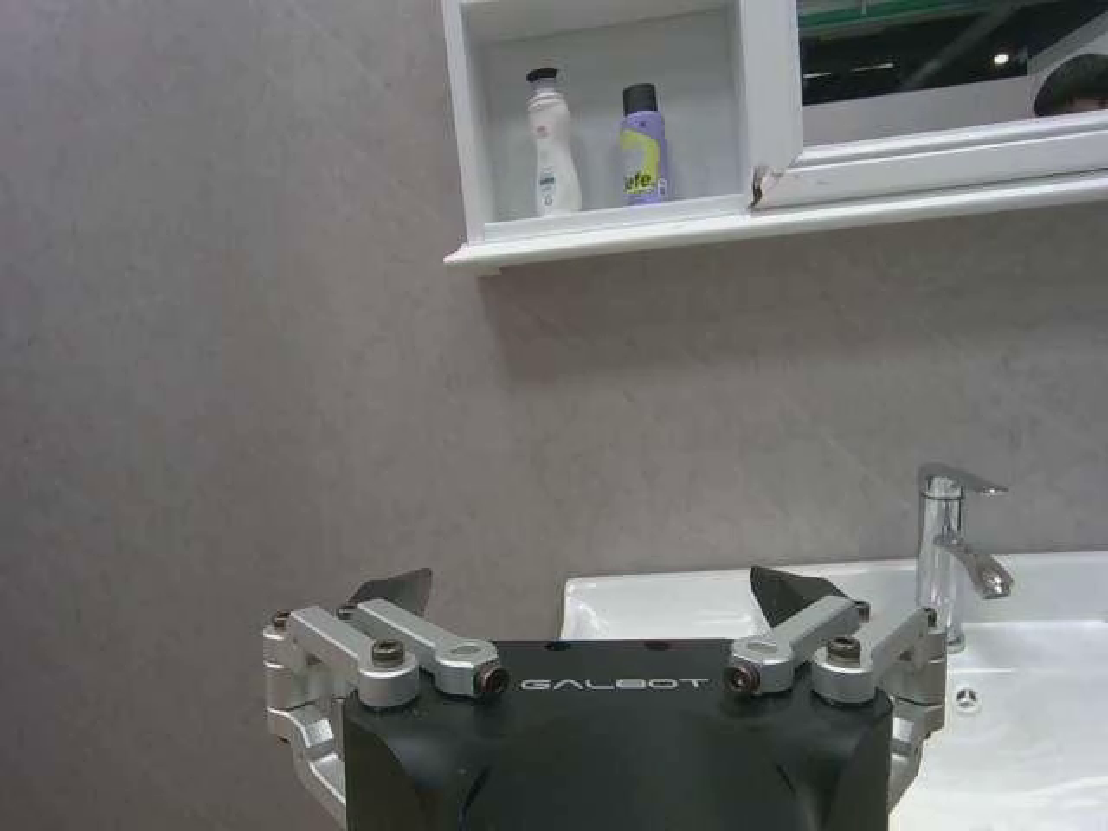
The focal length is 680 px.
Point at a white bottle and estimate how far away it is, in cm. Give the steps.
Location: (556, 177)
Edge pixels: (544, 68), (560, 214)
Size in the image = √((560 - 544)² + (214 - 68)²) = 147 px
True size ≈ 14.7 cm
Distance from the camera = focal length × true size / size in the image = 680 × 14.7 / 147 = 68.0 cm
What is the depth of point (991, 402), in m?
0.731
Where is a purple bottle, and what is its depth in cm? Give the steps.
Location: (644, 154)
Edge pixels: (636, 86), (649, 201)
Size in the image = √((649 - 636)² + (201 - 86)²) = 116 px
True size ≈ 11.4 cm
Distance from the camera = focal length × true size / size in the image = 680 × 11.4 / 116 = 66.8 cm
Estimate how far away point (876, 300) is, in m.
0.729
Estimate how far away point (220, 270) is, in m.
0.818
